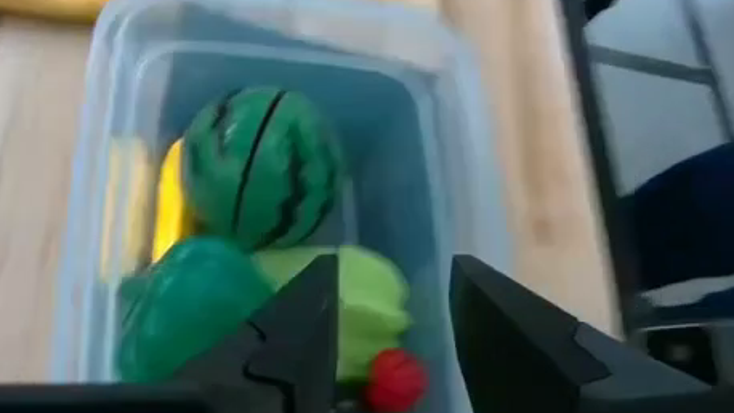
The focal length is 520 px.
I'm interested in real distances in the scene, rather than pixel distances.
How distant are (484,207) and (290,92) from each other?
0.275ft

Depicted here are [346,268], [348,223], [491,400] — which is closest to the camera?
[491,400]

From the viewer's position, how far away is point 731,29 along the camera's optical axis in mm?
2061

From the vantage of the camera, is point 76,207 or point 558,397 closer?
point 558,397

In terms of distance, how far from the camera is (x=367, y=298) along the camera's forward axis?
0.188 metres

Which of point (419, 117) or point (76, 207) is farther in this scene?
point (419, 117)

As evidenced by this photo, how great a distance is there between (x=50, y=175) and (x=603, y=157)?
11.88 inches

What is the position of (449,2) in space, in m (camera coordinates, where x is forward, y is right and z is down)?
(0.323, 0.052, -0.128)

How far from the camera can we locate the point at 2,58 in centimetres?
21.7

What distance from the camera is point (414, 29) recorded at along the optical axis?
18.2 cm

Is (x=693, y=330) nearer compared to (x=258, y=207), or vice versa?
(x=258, y=207)

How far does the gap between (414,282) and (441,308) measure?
0.81 inches

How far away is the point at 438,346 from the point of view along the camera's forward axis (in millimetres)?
182

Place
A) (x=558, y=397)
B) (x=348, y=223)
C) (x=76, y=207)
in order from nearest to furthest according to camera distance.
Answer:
(x=558, y=397) → (x=76, y=207) → (x=348, y=223)

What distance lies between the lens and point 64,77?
22.4cm

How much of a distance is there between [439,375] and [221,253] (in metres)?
0.086

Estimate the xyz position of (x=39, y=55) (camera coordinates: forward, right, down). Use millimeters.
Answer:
(223, -145, -67)

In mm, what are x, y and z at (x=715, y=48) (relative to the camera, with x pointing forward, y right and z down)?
(1968, 1326, -602)

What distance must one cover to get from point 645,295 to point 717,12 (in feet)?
7.584

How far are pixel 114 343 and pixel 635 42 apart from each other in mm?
2033

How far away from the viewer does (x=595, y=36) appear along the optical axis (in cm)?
173.1

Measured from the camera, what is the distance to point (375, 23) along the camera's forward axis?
17.9 cm

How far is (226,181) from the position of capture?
0.568 feet
